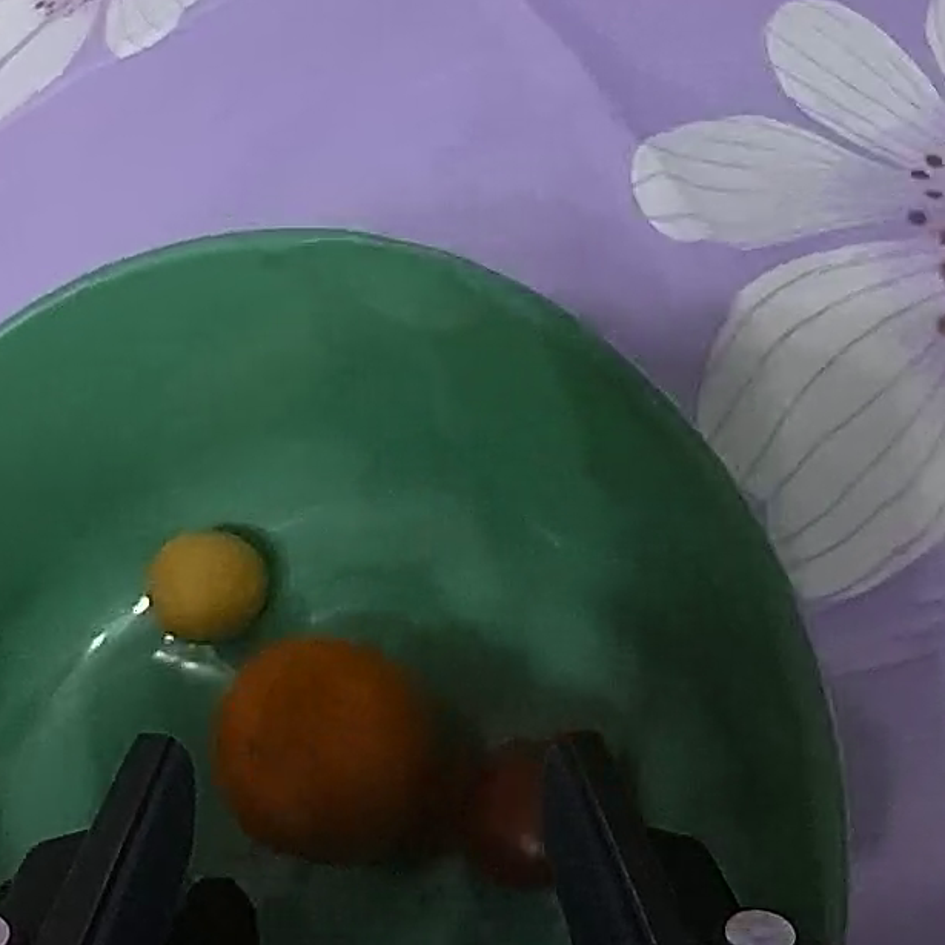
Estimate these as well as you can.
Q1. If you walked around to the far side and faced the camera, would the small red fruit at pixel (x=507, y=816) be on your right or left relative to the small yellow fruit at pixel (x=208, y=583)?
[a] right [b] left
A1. b

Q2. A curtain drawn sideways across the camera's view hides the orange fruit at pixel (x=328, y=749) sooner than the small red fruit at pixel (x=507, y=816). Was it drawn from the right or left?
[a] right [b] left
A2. b

